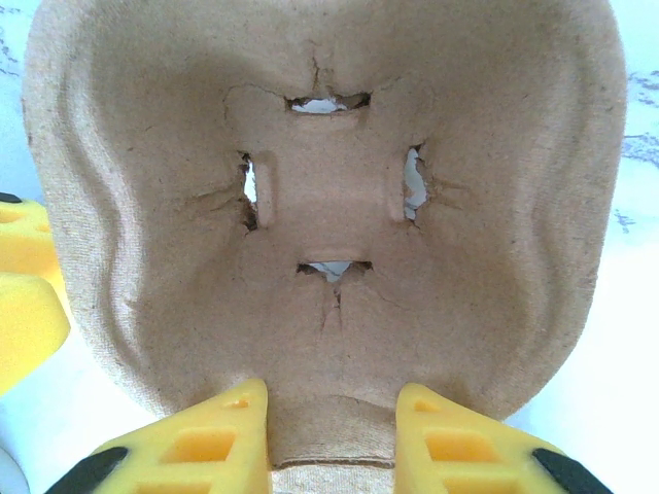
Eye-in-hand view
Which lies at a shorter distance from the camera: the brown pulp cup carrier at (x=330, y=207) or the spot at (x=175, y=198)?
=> spot at (x=175, y=198)
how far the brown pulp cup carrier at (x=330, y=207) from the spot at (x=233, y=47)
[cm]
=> 4.7
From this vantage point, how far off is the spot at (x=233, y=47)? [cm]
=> 8.2
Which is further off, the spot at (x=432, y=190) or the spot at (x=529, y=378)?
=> spot at (x=432, y=190)
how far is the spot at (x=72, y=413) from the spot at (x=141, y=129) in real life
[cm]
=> 16.8
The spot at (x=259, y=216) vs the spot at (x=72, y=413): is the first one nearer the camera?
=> Yep
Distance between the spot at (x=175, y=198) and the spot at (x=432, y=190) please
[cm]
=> 6.1
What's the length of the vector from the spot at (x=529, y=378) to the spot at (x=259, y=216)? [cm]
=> 7.6
